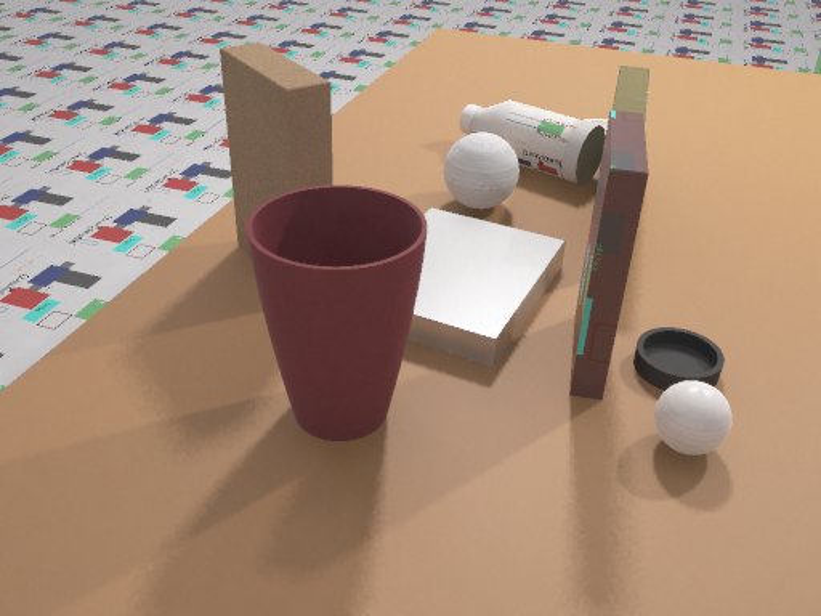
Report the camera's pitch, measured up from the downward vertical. 57 degrees
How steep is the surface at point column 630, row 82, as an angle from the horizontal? 0 degrees
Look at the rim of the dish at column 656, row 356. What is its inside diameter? 5 cm
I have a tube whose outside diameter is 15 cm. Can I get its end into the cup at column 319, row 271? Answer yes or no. no
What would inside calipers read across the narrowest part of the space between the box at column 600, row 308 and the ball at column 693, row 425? 4 cm
